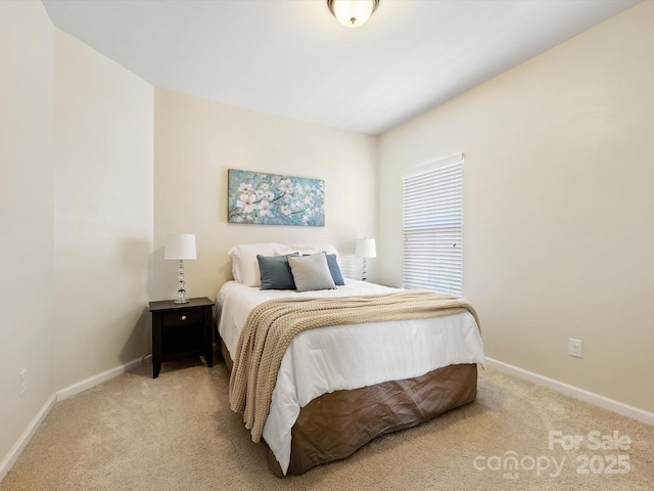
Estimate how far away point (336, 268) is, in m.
3.078
